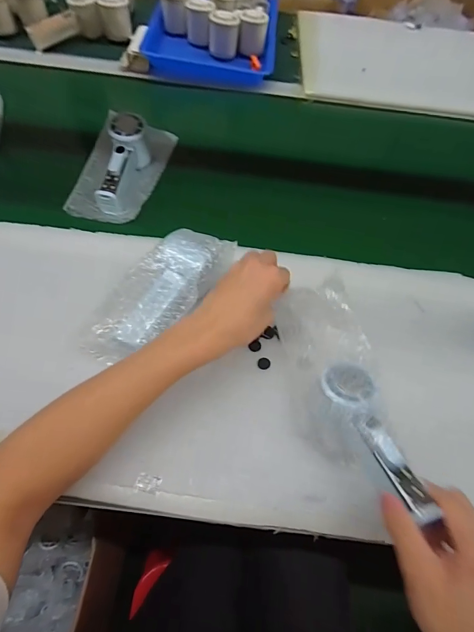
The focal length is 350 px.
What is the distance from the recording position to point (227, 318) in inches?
13.19

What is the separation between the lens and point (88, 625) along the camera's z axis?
522 mm

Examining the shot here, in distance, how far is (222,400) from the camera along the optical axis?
0.39 m

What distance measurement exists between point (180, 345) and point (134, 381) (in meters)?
0.05

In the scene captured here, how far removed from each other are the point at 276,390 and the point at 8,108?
38.71 inches

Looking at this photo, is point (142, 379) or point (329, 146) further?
point (329, 146)

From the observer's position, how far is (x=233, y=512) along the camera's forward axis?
0.33m

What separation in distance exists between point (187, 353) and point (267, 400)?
0.12 m

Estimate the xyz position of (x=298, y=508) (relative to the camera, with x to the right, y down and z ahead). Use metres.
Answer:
(0.060, 0.189, 0.326)

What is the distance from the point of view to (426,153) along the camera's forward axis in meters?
0.64

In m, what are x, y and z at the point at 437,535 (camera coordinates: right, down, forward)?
(0.149, 0.163, 0.243)

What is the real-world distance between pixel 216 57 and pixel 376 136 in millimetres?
360

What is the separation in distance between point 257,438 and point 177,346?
13.4cm

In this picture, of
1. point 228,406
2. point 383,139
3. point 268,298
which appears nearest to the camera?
point 268,298

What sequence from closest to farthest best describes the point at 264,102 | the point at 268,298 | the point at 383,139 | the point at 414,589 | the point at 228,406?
the point at 414,589 → the point at 268,298 → the point at 228,406 → the point at 383,139 → the point at 264,102

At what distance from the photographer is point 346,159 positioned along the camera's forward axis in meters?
0.72

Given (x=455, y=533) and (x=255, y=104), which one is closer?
(x=455, y=533)

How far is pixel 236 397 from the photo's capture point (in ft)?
1.29

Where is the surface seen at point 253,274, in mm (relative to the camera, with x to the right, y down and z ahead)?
(16, -38, 342)

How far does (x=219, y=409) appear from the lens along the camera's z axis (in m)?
0.39

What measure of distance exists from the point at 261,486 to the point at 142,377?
0.16m

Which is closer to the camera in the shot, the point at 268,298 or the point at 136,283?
the point at 268,298

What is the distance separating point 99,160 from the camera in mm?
574
